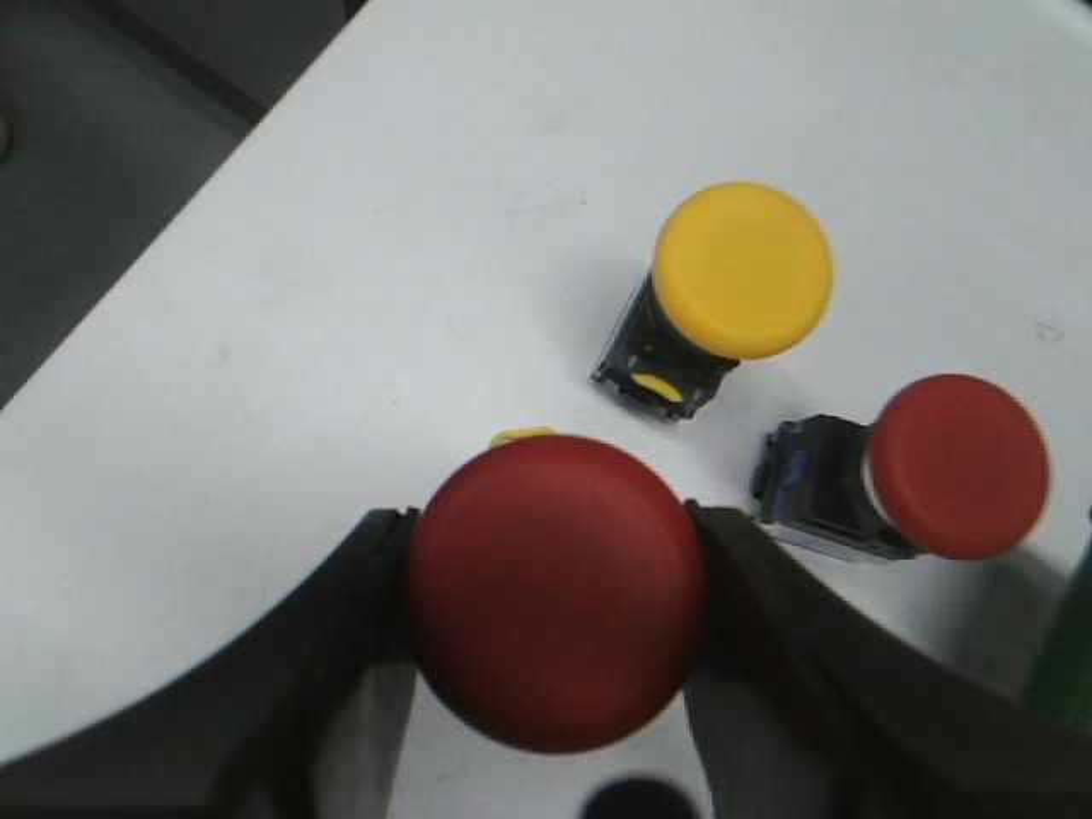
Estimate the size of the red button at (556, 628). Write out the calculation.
Real span ≈ 3.9 cm
Edge pixels: (556, 435), (556, 751)
Span in pixels = 751 - 435 = 316 px
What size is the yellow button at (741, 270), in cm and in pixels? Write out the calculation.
Real span ≈ 3.8 cm
Edge pixels: (652, 270), (831, 270)
Span in pixels = 831 - 652 = 179 px
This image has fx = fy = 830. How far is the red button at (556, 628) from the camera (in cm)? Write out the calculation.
Depth = focal length · real span / span in pixels = 830 · 3.9 / 316 = 10.2 cm
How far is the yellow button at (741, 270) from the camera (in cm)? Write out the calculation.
Depth = focal length · real span / span in pixels = 830 · 3.8 / 179 = 17.6 cm
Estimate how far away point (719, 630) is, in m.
0.107
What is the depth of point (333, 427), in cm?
22.9
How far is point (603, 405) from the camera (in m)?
0.241
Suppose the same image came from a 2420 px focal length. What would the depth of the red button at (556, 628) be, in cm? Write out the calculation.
Depth = focal length · real span / span in pixels = 2420 · 3.9 / 316 = 29.9 cm
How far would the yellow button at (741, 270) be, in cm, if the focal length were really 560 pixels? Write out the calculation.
Depth = focal length · real span / span in pixels = 560 · 3.8 / 179 = 11.9 cm
